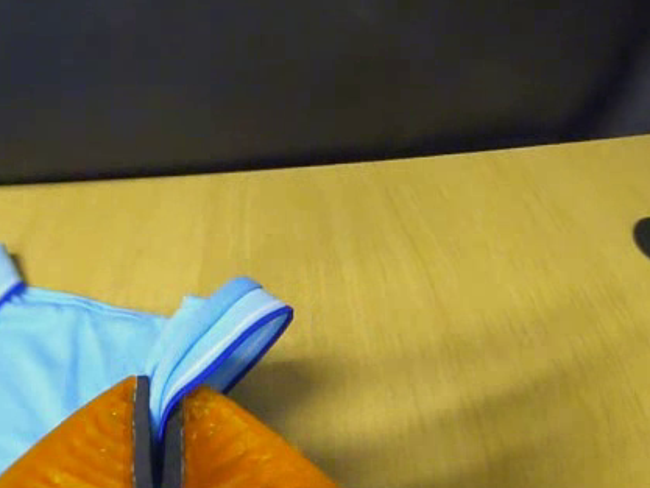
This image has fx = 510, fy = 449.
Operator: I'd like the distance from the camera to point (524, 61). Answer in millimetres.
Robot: 362 millimetres
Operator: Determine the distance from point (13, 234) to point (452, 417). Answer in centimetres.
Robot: 30.7 centimetres
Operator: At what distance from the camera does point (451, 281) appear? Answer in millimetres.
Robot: 291 millimetres
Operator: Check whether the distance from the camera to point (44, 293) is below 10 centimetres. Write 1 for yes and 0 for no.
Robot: 0
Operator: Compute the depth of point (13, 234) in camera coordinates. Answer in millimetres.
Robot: 302 millimetres
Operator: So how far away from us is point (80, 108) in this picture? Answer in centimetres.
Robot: 31.0 centimetres
